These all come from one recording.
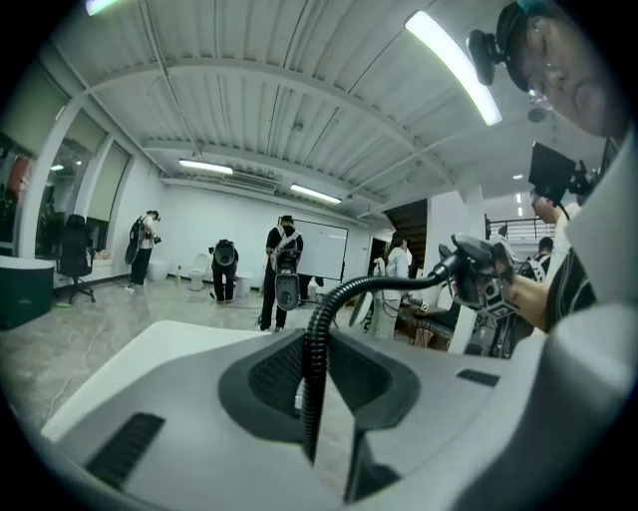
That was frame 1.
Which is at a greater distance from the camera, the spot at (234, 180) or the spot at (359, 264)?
spot at (359, 264)
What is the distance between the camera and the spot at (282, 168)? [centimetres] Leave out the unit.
243
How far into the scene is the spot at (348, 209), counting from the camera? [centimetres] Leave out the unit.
414
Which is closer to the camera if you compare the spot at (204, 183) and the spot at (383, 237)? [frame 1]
spot at (204, 183)
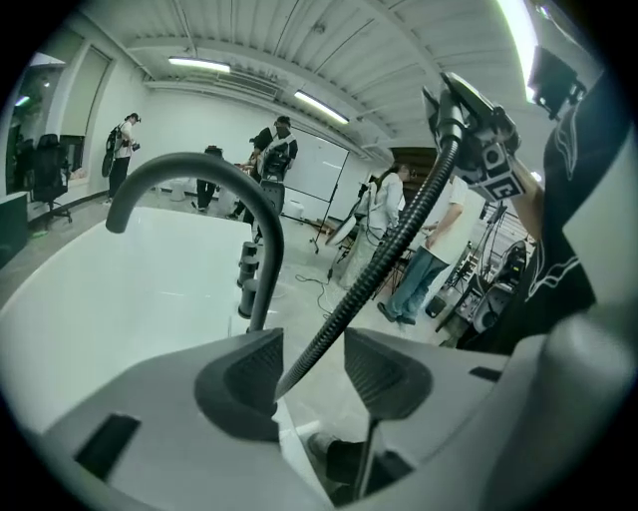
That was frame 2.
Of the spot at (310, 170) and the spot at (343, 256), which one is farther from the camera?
spot at (343, 256)
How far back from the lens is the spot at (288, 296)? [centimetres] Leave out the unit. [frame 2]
121
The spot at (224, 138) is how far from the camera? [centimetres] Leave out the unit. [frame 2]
247
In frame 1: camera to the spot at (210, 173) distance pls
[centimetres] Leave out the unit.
278
